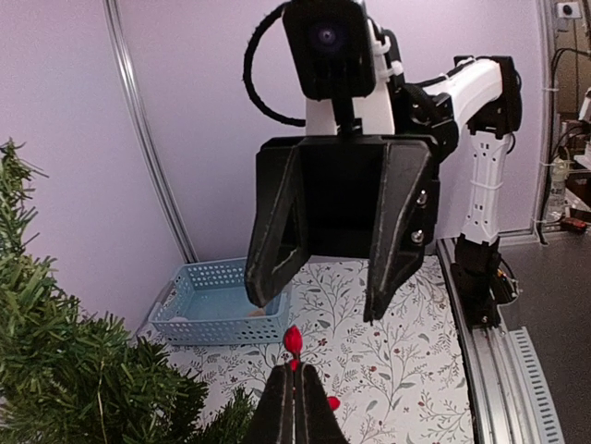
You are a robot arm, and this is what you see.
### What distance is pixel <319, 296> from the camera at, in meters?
0.690 meters, roughly.

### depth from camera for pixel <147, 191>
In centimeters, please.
Around 81.6 centimeters.

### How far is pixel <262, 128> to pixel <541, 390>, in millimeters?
It comes to 784 millimeters.

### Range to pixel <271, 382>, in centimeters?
It's about 7.8 centimeters away.

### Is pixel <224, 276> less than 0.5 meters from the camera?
nope

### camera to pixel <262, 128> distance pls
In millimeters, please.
Roughly 736 millimeters from the viewpoint.

